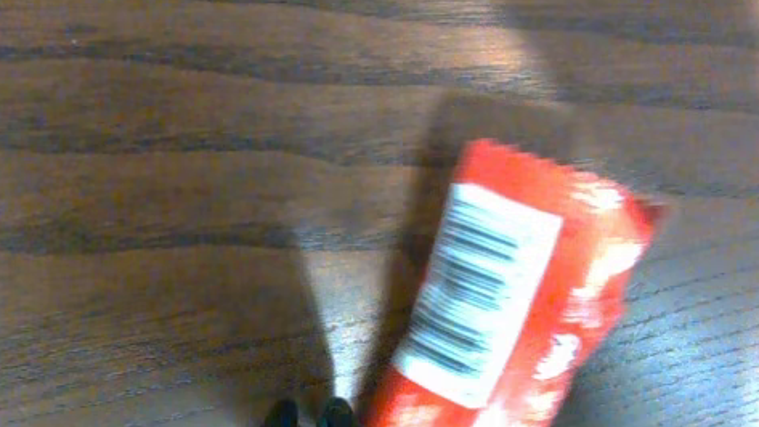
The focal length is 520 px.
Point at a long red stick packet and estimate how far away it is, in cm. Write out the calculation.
Pixel: (547, 230)
Opposite edges: (414, 308), (571, 375)
Size in pixels = √((571 - 414)² + (375 - 308)²) = 171 px
Real size ≈ 2.9 cm
Depth = focal length · real size / size in pixels = 520 · 2.9 / 171 = 8.8 cm
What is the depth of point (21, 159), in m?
0.071
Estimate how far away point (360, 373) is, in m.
0.098
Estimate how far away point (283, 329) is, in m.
0.090
